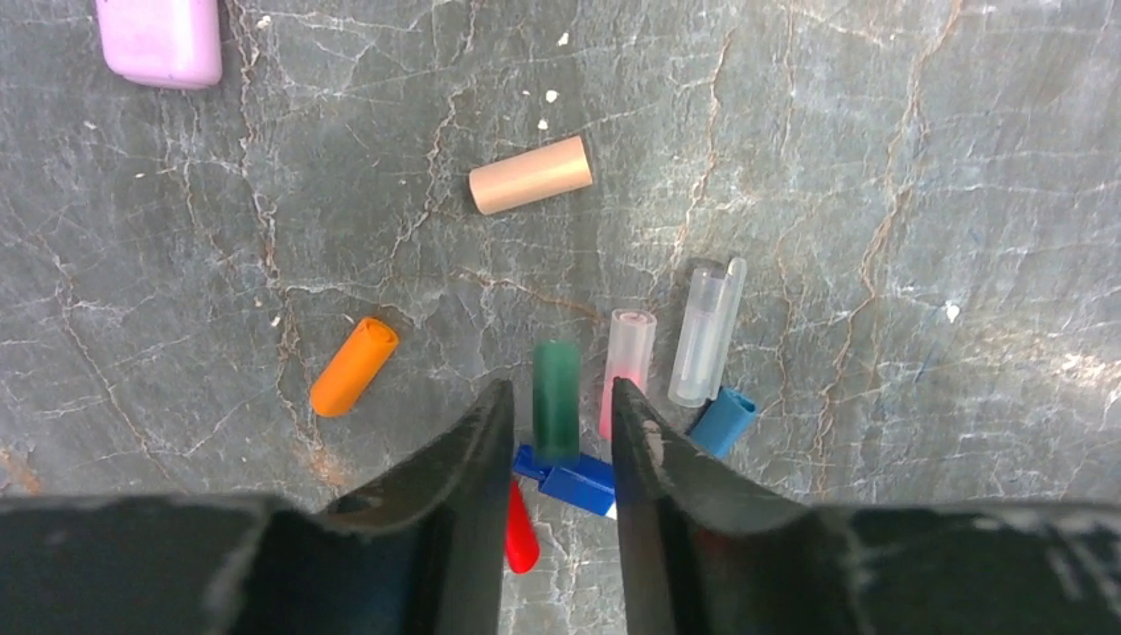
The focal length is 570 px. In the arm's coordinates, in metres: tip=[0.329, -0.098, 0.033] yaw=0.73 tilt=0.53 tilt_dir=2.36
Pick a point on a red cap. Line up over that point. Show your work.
Red cap: pixel (524, 552)
Going straight down, the gripper lands at: (565, 355)
Gap right in the picture ≈ -0.014 m
Gap up in the picture ≈ -0.068 m
Picture right, in the arm's axes = (cos(yaw), sin(yaw)) = (cos(0.73), sin(0.73)) = (0.745, 0.667)
Picture up, in the arm's axes = (-sin(yaw), cos(yaw)) = (-0.667, 0.745)
Move = gap right × picture right + gap up × picture up = -0.014 × (0.745, 0.667) + (-0.068) × (-0.667, 0.745) = (0.035, -0.060) m
New position = tip + move = (0.329, -0.098) + (0.035, -0.060) = (0.364, -0.158) m
Distance to move = √(0.035² + (-0.060)²) = 0.069 m
Lined up before the move (within 0.02 m)? 0.069 ≥ 0.02, so no
